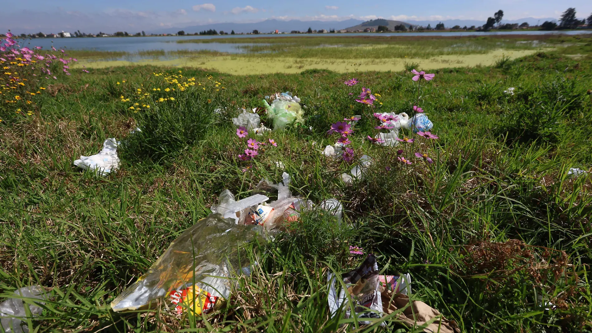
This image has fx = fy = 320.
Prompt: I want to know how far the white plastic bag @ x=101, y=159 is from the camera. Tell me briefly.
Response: Its depth is about 1.37 metres.

